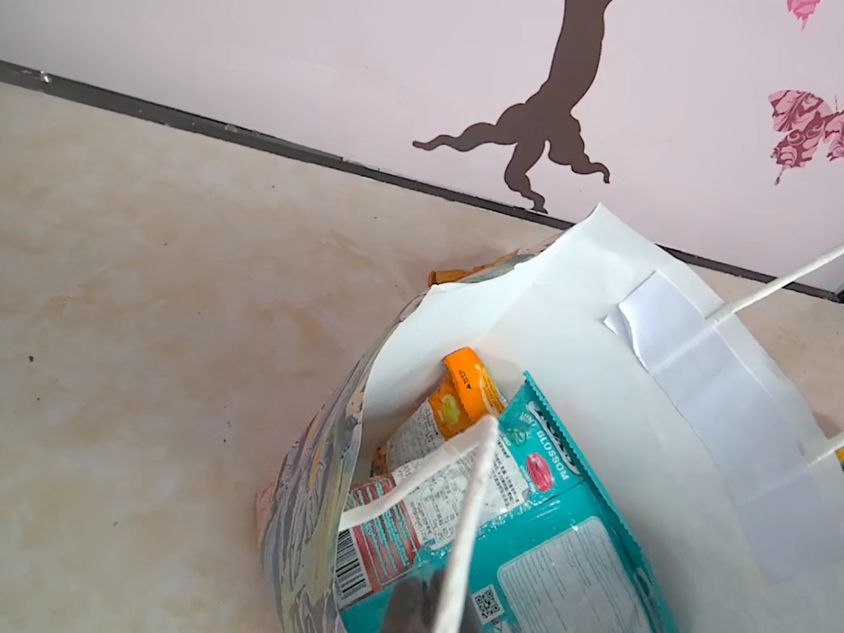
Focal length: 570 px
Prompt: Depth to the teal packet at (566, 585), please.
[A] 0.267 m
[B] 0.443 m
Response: A

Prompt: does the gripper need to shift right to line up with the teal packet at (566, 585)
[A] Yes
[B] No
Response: A

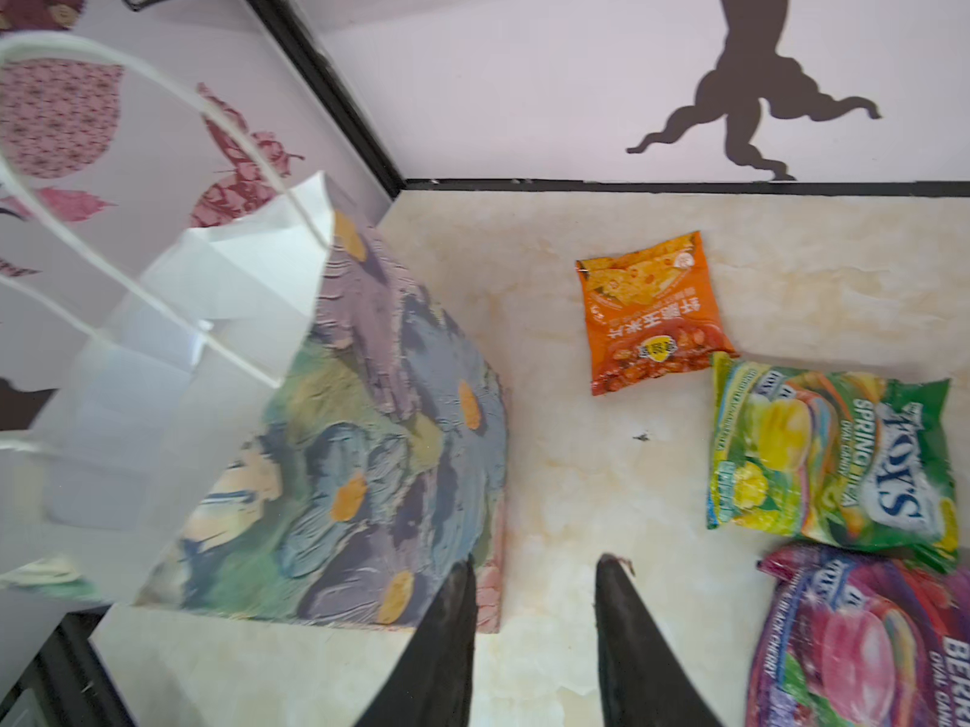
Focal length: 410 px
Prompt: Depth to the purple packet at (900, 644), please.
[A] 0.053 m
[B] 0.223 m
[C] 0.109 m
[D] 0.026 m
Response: B

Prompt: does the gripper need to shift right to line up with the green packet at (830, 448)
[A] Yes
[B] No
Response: A

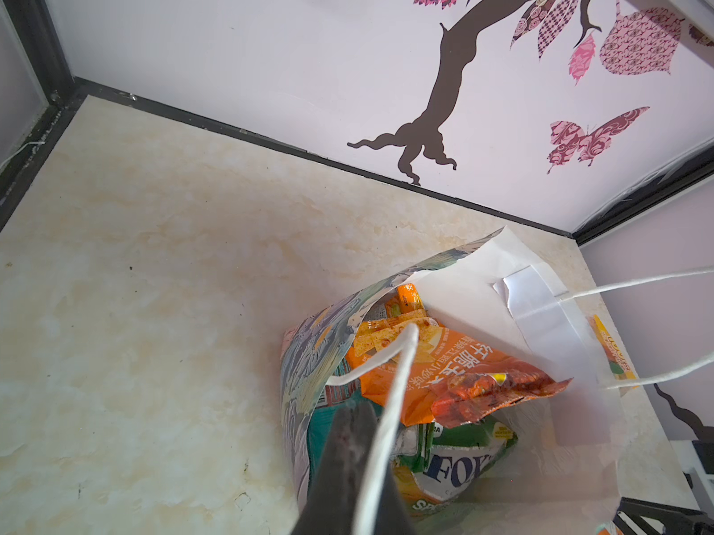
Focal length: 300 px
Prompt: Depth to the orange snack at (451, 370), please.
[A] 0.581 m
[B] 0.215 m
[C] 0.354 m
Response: B

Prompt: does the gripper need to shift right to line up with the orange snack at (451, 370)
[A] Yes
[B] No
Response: A

